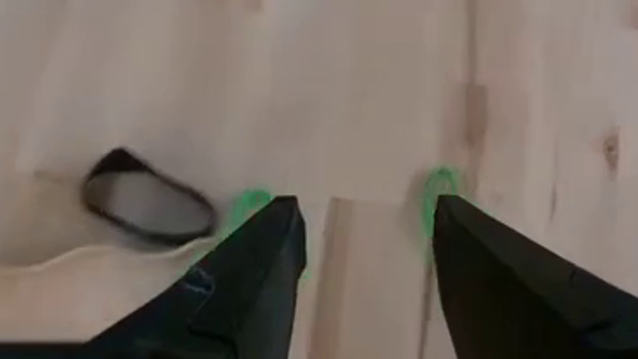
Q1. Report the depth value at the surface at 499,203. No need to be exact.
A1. Approximately 25 centimeters

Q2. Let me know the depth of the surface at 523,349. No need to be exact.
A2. Approximately 7 centimeters

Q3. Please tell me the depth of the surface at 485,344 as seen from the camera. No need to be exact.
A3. Approximately 8 centimeters

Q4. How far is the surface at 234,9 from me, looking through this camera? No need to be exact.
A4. Approximately 26 centimeters

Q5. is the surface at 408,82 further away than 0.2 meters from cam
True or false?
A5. True

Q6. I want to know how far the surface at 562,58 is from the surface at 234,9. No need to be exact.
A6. Approximately 16 centimeters

